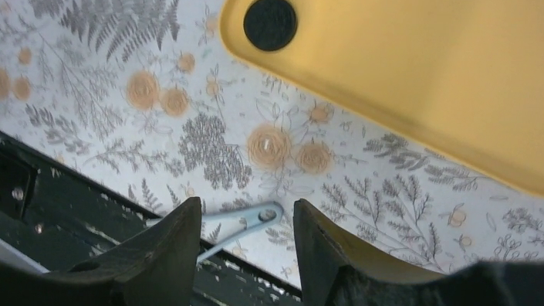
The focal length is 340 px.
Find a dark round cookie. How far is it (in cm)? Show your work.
Pixel: (268, 21)
Endpoints: (244, 23), (296, 23)
Size in pixels = 296 - 244 = 52 px
True size ≈ 4.6 cm
Depth = focal length · true size / size in pixels = 340 · 4.6 / 52 = 30.1 cm
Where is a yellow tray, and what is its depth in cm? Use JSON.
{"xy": [434, 51], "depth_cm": 25.2}
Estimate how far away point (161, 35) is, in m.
0.332
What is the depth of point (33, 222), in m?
0.404
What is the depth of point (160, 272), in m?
0.081
